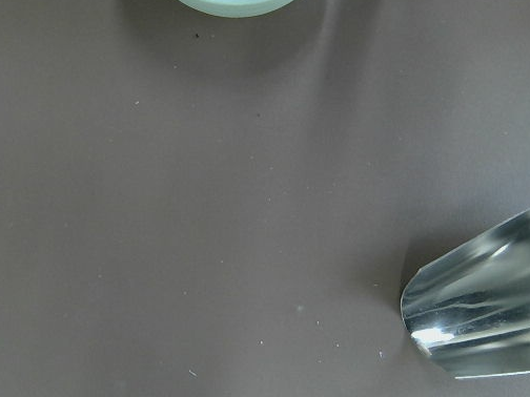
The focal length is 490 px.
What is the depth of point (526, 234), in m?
0.283
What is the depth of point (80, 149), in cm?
31.1
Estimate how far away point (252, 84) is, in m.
0.315
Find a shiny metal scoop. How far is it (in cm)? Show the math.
Location: (501, 307)
Opposite edges: (494, 228), (508, 374)
Span in the image = √((508 − 494)² + (374 − 228)²) = 147 px
Physical span ≈ 8.9 cm
Depth = focal length × physical span / span in the image = 490 × 8.9 / 147 = 29.7 cm
